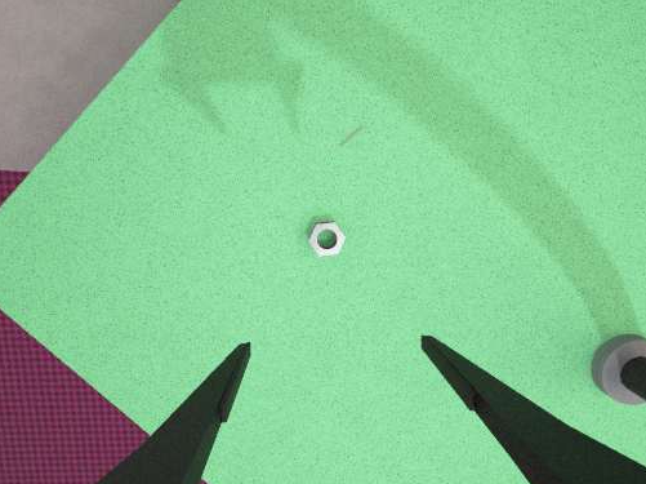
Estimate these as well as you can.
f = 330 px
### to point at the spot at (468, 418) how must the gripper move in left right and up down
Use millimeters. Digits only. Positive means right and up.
+208, -235

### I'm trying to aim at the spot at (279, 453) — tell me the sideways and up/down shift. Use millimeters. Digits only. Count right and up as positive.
-50, -286

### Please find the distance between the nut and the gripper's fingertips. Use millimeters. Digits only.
265

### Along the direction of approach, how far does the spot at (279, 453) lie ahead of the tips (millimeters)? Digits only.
294

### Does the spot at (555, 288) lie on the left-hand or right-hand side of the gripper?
right

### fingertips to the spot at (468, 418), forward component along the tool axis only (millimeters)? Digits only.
288

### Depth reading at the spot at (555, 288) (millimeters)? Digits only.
427

